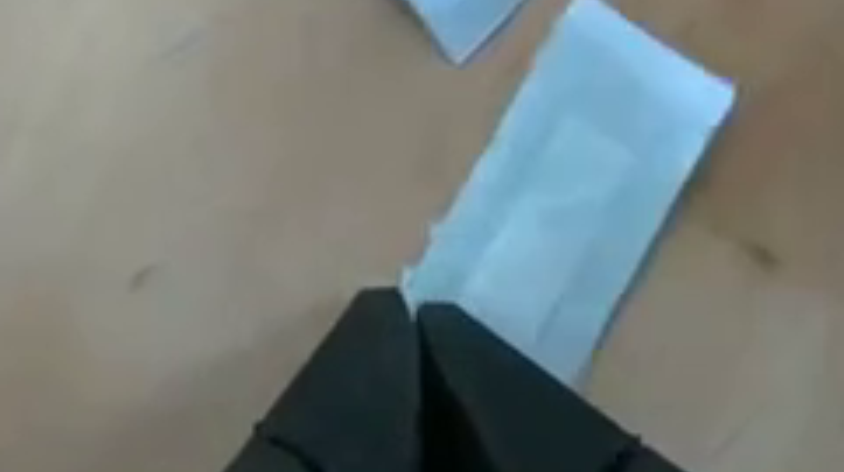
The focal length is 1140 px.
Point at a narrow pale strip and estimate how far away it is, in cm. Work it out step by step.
Pixel: (583, 176)
Endpoints: (492, 144), (657, 236)
Apparent size = √((657 − 492)² + (236 − 144)²) = 189 px
Actual size ≈ 2.1 cm
Distance from the camera = focal length × actual size / apparent size = 1140 × 2.1 / 189 = 12.7 cm
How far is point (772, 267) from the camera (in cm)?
13.0
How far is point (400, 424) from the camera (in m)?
0.078
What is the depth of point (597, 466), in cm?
7.2
